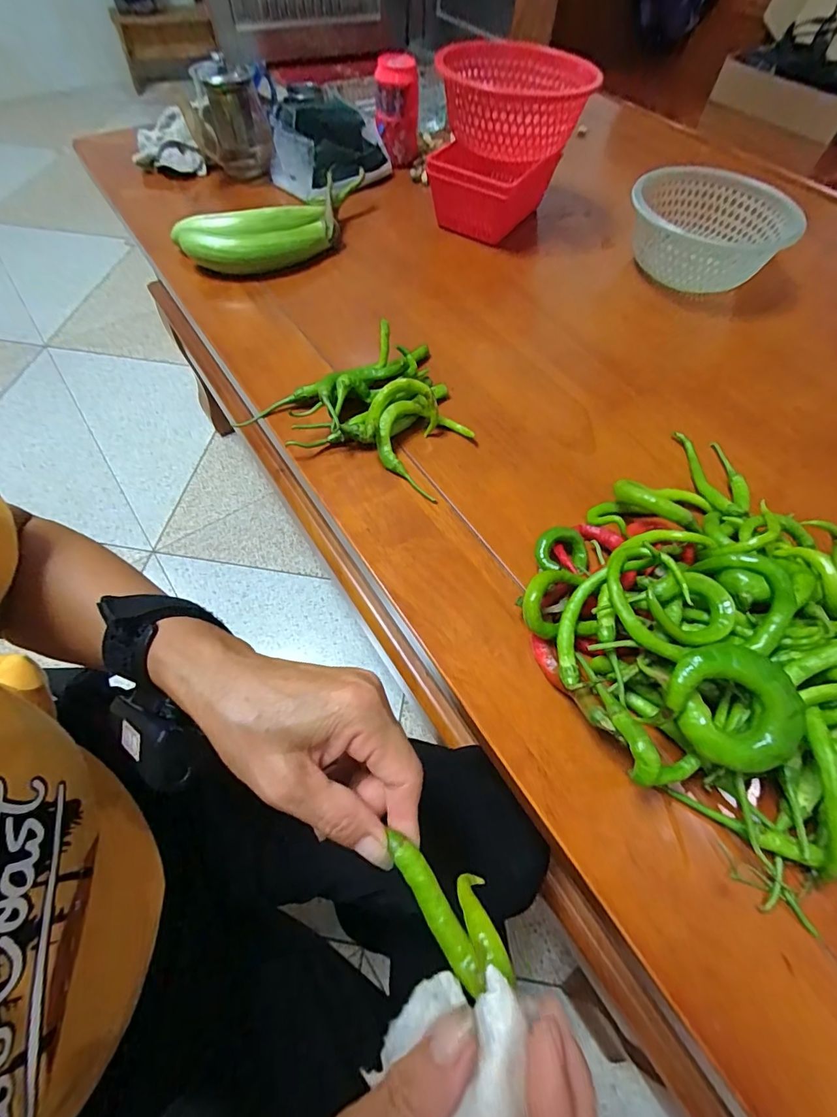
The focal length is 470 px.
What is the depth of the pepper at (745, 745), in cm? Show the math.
Edges: (667, 706), (804, 706)
Real span ≈ 7.2 cm
Apparent span = 804 − 667 = 137 px
Depth = focal length × real span ÷ apparent span = 470 × 7.2 ÷ 137 = 24.7 cm
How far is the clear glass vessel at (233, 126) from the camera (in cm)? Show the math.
Edges: (205, 61), (250, 180)
Real span ≈ 16.1 cm
Apparent span = √((250 − 205)² + (180 − 61)²) = 127 px
Depth = focal length × real span ÷ apparent span = 470 × 16.1 ÷ 127 = 59.6 cm
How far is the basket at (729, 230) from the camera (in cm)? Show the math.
Edges: (632, 230), (806, 230)
Real span ≈ 20.4 cm
Apparent span = 806 − 632 = 174 px
Depth = focal length × real span ÷ apparent span = 470 × 20.4 ÷ 174 = 55.1 cm
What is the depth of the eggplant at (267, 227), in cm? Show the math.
Edges: (170, 237), (363, 180)
Real span ≈ 23.4 cm
Apparent span = √((363 − 170)² + (237 − 180)²) = 201 px
Depth = focal length × real span ÷ apparent span = 470 × 23.4 ÷ 201 = 54.7 cm
